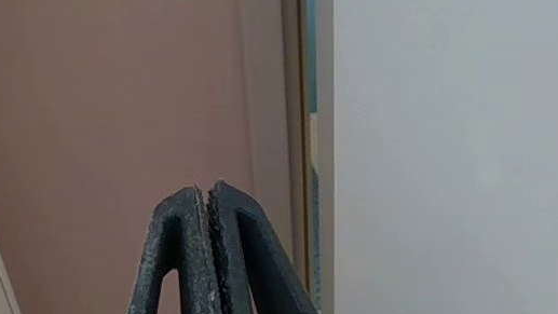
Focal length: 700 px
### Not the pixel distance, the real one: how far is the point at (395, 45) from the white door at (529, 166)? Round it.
Close to 7 inches.

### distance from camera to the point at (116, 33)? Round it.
Looks like 24 inches.

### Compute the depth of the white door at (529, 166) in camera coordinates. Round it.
Maybe 25 inches.

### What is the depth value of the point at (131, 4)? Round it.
About 24 inches.

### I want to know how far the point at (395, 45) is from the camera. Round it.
That's 21 inches.

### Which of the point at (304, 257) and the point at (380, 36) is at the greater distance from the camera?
The point at (304, 257) is deeper.

